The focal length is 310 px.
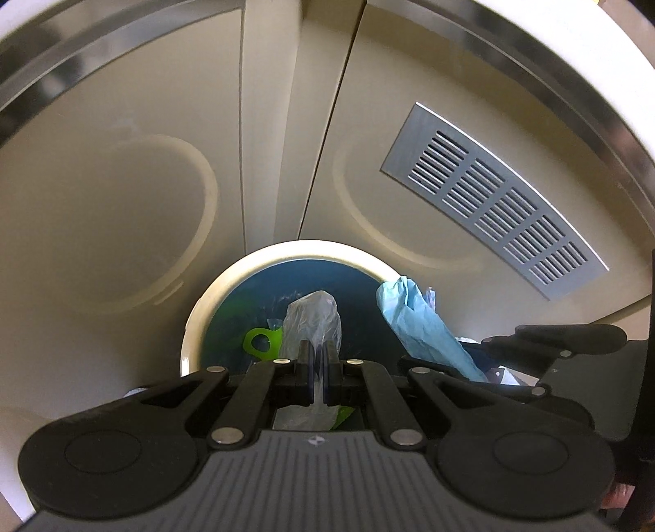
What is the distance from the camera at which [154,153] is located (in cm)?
15.2

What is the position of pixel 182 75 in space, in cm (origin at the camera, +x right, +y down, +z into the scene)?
(-7.4, -10.6, 12.9)

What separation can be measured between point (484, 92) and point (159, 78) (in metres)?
0.195

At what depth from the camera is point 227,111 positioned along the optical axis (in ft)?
0.608

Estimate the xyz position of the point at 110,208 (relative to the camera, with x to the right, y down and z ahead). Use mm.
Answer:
(-120, -36, 144)

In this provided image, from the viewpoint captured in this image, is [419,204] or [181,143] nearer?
[181,143]

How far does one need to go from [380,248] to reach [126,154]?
28.7 centimetres

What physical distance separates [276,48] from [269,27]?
0.023 meters

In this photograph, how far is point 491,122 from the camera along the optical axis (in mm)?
170

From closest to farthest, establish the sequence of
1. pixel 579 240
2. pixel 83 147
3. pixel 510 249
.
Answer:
pixel 83 147 < pixel 579 240 < pixel 510 249

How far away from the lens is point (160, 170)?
0.546 feet

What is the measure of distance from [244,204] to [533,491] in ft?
1.018

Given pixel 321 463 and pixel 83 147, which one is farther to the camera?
pixel 83 147

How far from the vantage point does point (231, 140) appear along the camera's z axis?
214mm

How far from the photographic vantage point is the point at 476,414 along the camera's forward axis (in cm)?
6.0

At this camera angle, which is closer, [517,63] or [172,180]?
[517,63]

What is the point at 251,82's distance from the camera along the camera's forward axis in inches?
7.28

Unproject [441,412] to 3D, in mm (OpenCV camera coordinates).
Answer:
(30, 34, 65)

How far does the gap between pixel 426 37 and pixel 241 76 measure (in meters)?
0.125

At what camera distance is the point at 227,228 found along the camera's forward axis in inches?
11.92

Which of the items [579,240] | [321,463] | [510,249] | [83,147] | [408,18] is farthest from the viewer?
[510,249]

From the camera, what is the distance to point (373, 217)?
1.047 ft

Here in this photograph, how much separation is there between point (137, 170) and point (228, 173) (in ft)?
0.326
